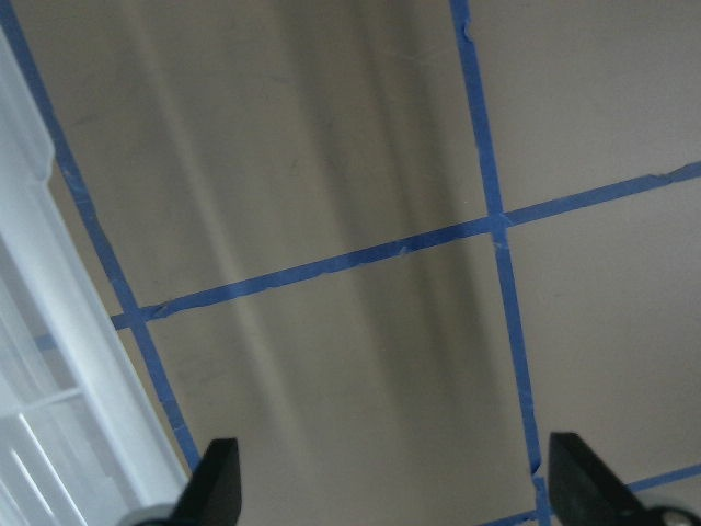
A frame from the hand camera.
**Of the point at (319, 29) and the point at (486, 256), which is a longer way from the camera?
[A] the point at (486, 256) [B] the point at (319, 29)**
A

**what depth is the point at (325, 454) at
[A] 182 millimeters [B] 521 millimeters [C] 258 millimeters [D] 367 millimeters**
D

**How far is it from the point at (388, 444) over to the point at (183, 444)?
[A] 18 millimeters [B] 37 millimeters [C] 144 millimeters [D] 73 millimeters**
C

